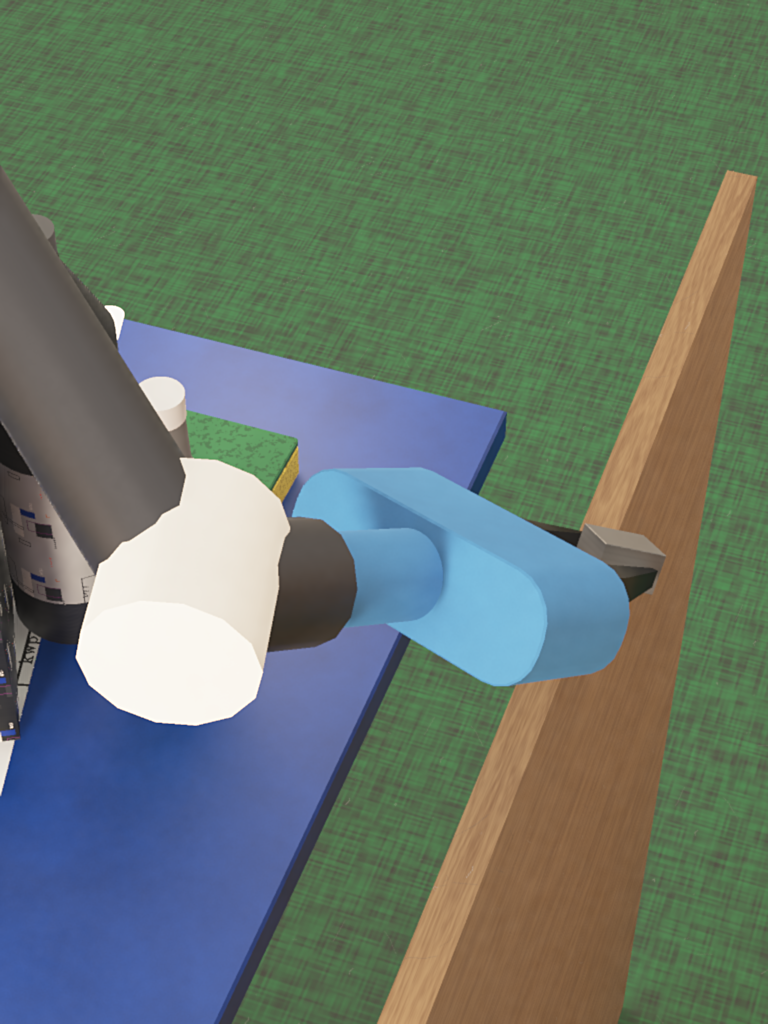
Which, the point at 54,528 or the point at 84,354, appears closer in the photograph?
the point at 84,354

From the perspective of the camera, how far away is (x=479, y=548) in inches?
34.89

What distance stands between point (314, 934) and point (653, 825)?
1.256 ft

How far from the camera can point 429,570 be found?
88.8 cm

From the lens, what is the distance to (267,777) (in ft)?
4.314

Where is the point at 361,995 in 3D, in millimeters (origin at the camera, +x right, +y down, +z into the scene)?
(-22, 479, 2070)

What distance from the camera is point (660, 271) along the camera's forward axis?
113.68 inches

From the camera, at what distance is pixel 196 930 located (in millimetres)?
1234

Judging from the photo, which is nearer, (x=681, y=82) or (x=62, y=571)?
(x=62, y=571)

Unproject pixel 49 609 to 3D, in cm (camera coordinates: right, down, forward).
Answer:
(-22.0, 6.4, 137.0)

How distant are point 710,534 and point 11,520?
1.358m

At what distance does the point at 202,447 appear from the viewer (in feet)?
4.854

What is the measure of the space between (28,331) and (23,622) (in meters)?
0.625

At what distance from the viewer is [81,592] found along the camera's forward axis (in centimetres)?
135.7

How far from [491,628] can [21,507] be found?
508 mm

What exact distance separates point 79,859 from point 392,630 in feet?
0.878

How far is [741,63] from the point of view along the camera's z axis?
10.685ft

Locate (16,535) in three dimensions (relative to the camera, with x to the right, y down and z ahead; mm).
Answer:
(-235, 15, 1333)

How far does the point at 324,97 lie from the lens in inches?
125.30

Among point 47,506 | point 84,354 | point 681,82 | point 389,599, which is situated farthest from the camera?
point 681,82

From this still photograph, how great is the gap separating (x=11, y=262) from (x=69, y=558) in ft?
1.773

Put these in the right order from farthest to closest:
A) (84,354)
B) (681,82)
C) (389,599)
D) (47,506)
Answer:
(681,82), (47,506), (389,599), (84,354)

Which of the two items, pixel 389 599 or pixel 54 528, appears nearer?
pixel 389 599
